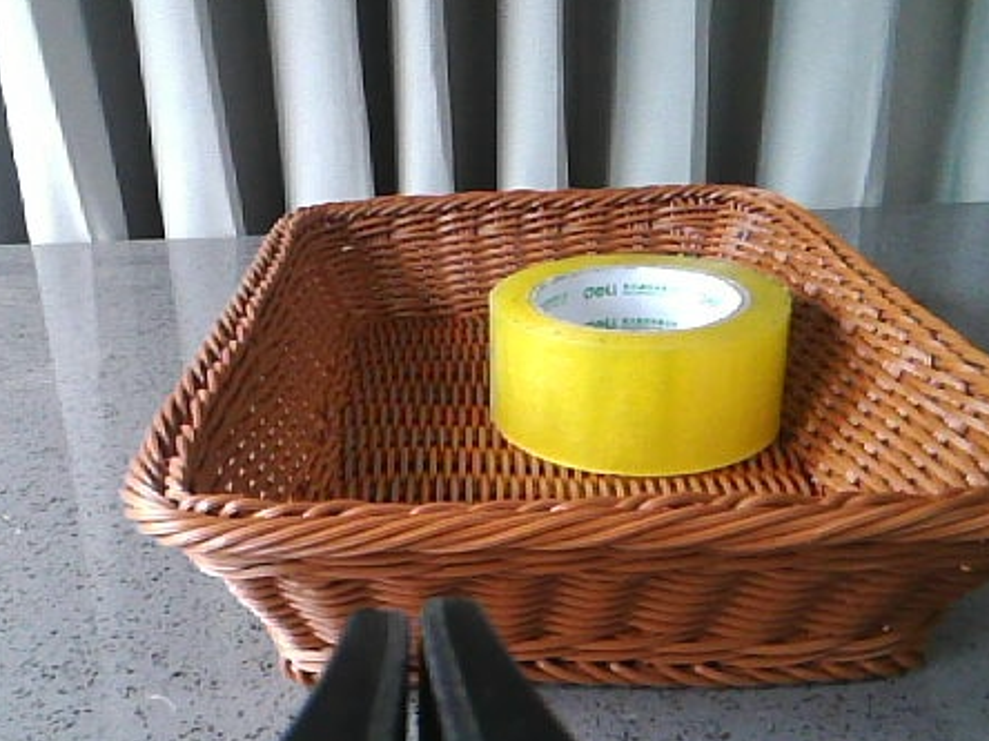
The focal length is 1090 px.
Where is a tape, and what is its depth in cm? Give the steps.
Location: (638, 363)
Opposite edges: (491, 364), (785, 364)
Apparent size = 785 - 491 = 294 px
Actual size ≈ 10.5 cm
Depth = focal length × actual size / apparent size = 1090 × 10.5 / 294 = 38.9 cm
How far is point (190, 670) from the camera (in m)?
0.313
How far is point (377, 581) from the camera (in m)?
0.263
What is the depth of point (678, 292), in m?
0.430
